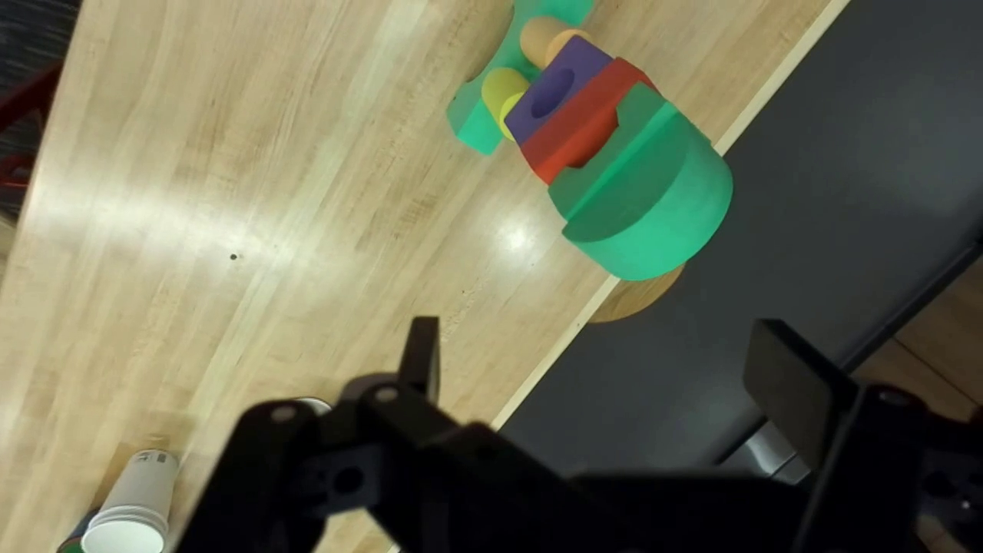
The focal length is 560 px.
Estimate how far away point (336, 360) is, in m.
0.71
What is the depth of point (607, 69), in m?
0.32
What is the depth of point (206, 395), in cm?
69.5
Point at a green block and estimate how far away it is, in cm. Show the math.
Location: (643, 204)
Endpoints: (591, 257), (698, 130)
Size in the image = sqrt((698 - 591)^2 + (257 - 130)^2) = 166 px
Real size: about 7.7 cm
Depth = focal length * real size / size in the image = 560 * 7.7 / 166 = 26.0 cm
